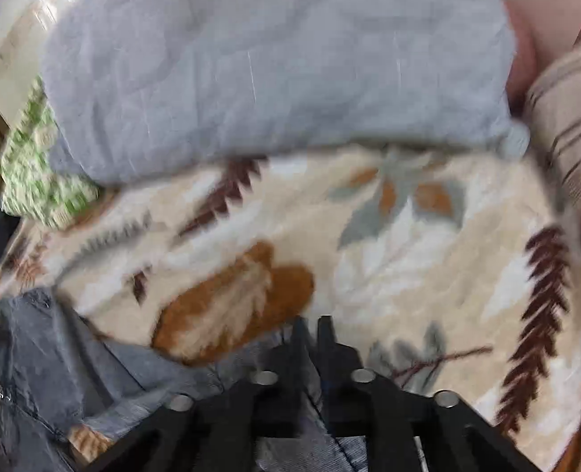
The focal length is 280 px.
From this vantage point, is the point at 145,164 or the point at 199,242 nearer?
the point at 199,242

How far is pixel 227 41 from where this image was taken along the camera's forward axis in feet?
0.72

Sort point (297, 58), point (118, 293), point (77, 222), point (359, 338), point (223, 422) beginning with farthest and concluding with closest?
point (77, 222), point (118, 293), point (297, 58), point (359, 338), point (223, 422)

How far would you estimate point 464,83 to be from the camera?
19.7 centimetres

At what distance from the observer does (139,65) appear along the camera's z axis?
0.24 m

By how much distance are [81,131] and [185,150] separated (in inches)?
6.73

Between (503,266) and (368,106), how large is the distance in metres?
0.19

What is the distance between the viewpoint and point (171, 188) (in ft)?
1.09

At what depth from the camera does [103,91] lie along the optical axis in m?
0.25

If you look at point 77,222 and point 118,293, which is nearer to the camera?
point 118,293

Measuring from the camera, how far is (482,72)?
7.41 inches

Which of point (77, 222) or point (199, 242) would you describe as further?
point (77, 222)

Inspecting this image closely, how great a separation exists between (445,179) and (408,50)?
13.2 cm

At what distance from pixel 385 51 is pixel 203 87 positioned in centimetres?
18.4

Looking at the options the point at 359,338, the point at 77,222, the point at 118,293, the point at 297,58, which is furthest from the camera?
the point at 77,222

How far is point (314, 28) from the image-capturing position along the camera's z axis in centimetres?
20.3

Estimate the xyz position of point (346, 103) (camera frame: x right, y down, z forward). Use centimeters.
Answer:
(5.1, -12.6, 23.7)

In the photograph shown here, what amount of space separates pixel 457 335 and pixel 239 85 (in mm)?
292

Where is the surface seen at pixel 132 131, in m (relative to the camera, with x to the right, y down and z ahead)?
(-0.196, -0.131, 0.283)

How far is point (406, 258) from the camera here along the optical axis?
0.681ft

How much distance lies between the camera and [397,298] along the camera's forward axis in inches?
7.57

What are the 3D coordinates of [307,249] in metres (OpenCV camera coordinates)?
(0.015, 0.012, 0.236)

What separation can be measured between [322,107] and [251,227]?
5.31 inches
